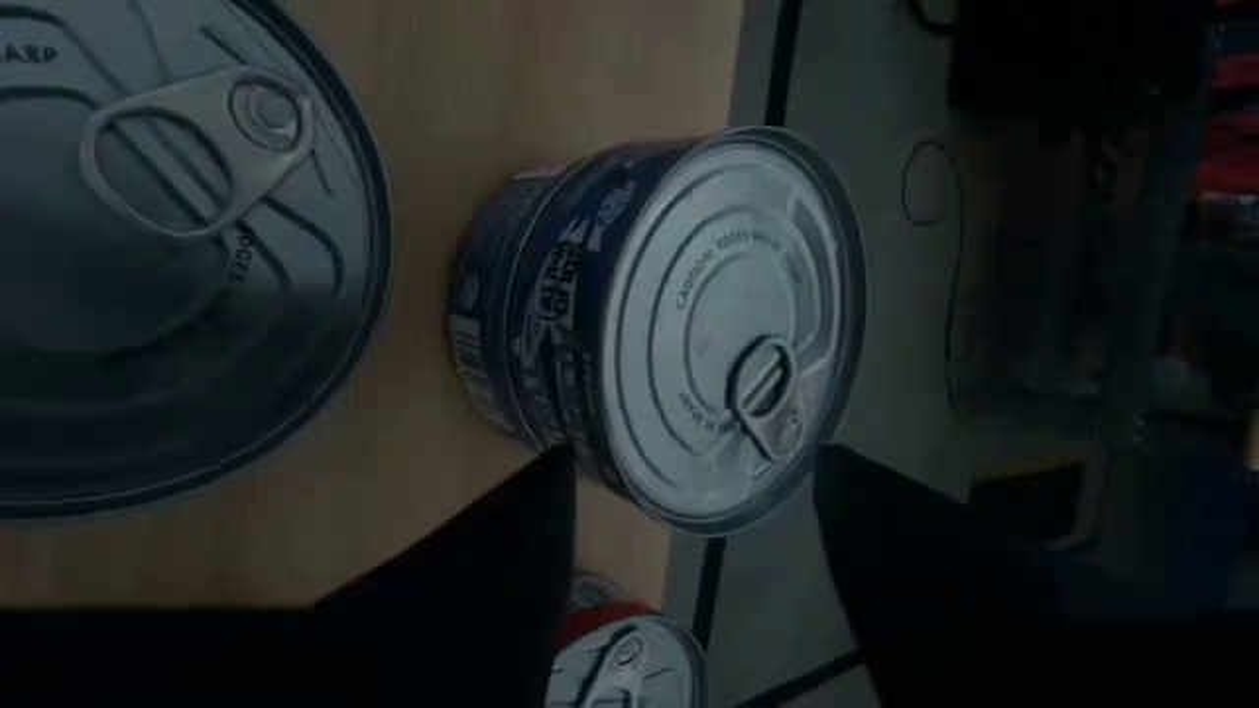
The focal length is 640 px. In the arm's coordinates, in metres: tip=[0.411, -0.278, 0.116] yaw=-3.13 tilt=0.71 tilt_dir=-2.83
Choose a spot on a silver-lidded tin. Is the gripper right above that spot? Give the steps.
Silver-lidded tin: pixel (675, 311)
Going straight down, the gripper lands at: (633, 442)
Error right in the picture ≈ 0.010 m
Error up in the picture ≈ 0.025 m
Picture right, in the arm's axes = (cos(yaw), sin(yaw)) = (cos(-3.13), sin(-3.13)) = (-1.000, -0.012)
Picture up, in the arm's axes = (-sin(yaw), cos(yaw)) = (0.012, -1.000)
Move = error right × picture right + error up × picture up = 0.010 × (-1.000, -0.012) + 0.025 × (0.012, -1.000) = (-0.010, -0.025) m
New position = tip + move = (0.411, -0.278) + (-0.010, -0.025) = (0.401, -0.303) m
Length of the move = √((-0.010)² + (-0.025)²) = 0.027 m
Lined up (within 0.02 m)? 0.027 ≥ 0.02, so no
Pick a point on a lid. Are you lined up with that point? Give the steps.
Lid: pixel (732, 331)
Going straight down, the gripper lands at: (633, 442)
Error right in the picture ≈ 0.027 m
Error up in the picture ≈ 0.020 m
Picture right, in the arm's axes = (cos(yaw), sin(yaw)) = (cos(-3.13), sin(-3.13)) = (-1.000, -0.012)
Picture up, in the arm's axes = (-sin(yaw), cos(yaw)) = (0.012, -1.000)
Move = error right × picture right + error up × picture up = 0.027 × (-1.000, -0.012) + 0.020 × (0.012, -1.000) = (-0.027, -0.020) m
New position = tip + move = (0.411, -0.278) + (-0.027, -0.020) = (0.384, -0.298) m
Length of the move = √((-0.027)² + (-0.020)²) = 0.034 m
Lined up (within 0.02 m)? 0.034 ≥ 0.02, so no
